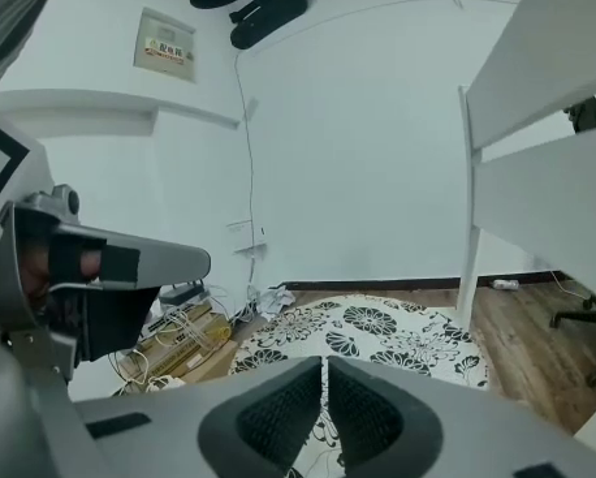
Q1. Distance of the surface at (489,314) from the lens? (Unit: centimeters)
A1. It's roughly 69.1 centimeters from the lens.

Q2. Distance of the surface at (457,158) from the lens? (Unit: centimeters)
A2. It's roughly 88.7 centimeters from the lens.

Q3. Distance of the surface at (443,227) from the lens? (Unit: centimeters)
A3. It's roughly 100.3 centimeters from the lens.

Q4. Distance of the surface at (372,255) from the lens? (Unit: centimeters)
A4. It's roughly 125.0 centimeters from the lens.

